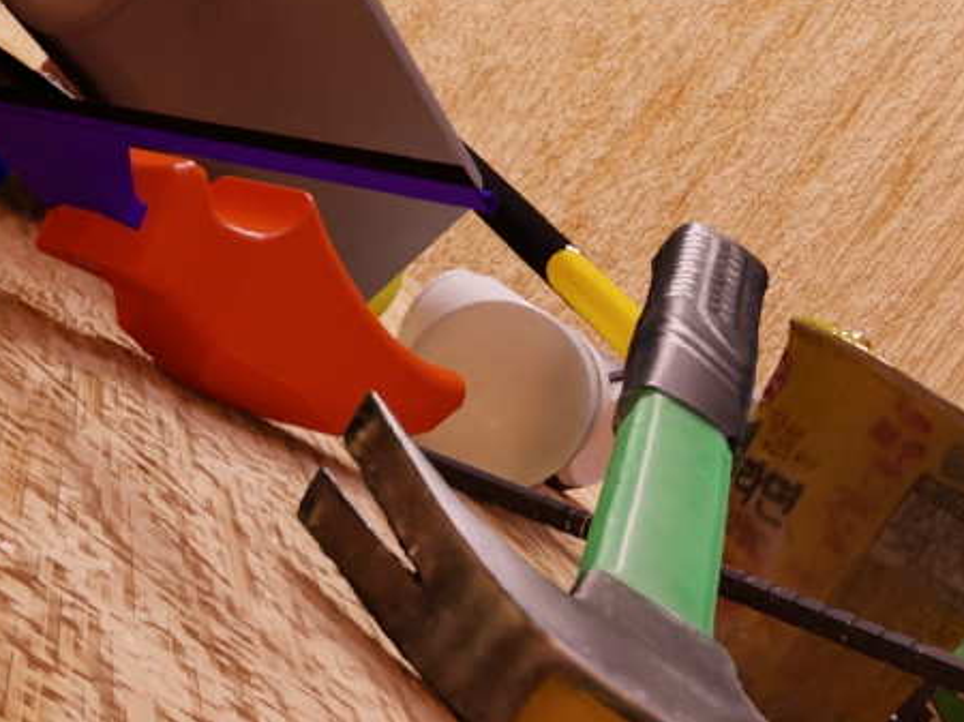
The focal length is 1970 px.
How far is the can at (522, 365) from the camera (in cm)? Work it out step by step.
Edge pixels: (436, 276), (596, 484)
True size parallel to the image plane ≈ 12.4 cm
Size in pixels = √((596 − 436)² + (484 − 276)²) = 262 px
Distance from the camera = focal length × true size ÷ size in pixels = 1970 × 12.4 ÷ 262 = 93.2 cm
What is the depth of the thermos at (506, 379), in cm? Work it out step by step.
Edge pixels: (412, 350), (594, 351)
True size parallel to the image plane ≈ 7.0 cm
Size in pixels = √((594 − 412)² + (351 − 350)²) = 182 px
Distance from the camera = focal length × true size ÷ size in pixels = 1970 × 7.0 ÷ 182 = 75.8 cm
